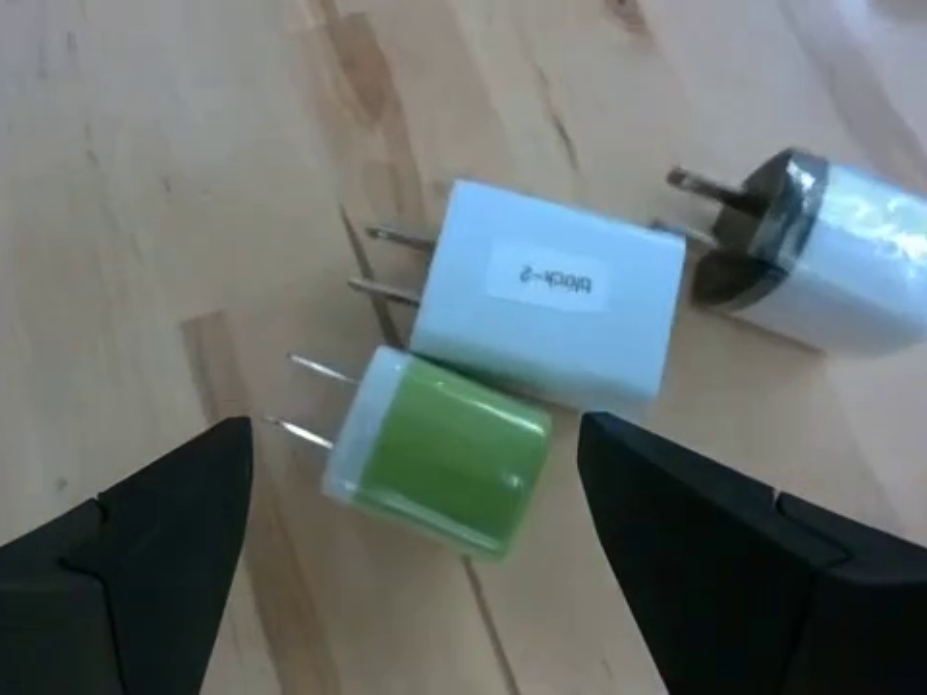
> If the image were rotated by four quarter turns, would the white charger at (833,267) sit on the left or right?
right
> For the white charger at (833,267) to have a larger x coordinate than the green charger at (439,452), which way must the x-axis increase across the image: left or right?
right
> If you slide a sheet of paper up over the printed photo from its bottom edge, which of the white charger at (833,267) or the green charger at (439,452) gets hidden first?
the green charger
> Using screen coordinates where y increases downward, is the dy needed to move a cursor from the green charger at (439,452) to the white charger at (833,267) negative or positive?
negative
